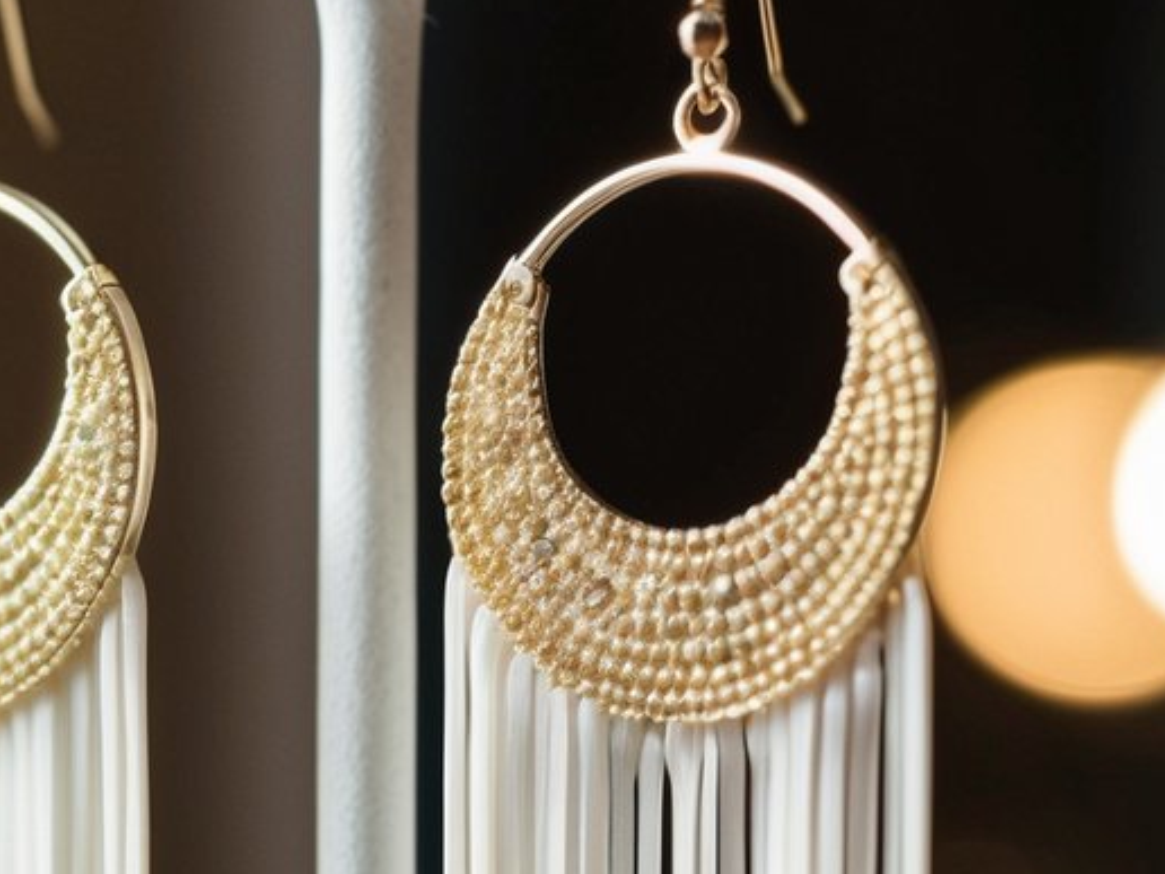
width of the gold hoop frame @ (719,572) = 31mm
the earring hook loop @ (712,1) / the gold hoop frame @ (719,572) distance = 34mm
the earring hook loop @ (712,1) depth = 232mm
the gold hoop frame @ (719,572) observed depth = 232mm
